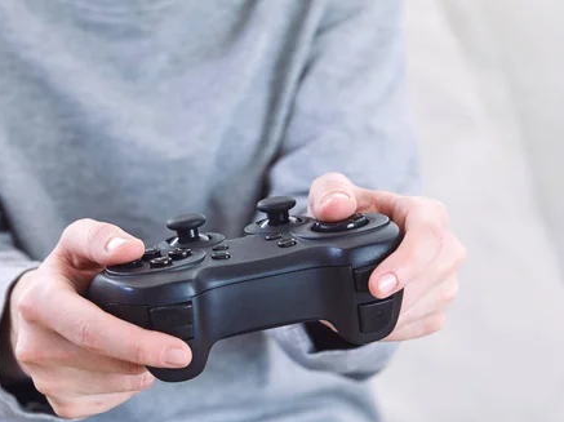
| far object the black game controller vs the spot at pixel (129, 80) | the spot at pixel (129, 80) |
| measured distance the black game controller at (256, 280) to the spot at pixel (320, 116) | 26cm |
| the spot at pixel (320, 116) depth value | 93cm |
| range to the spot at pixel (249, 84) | 94cm |
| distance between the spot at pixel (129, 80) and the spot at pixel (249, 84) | 8cm |
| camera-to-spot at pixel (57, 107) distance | 94cm |
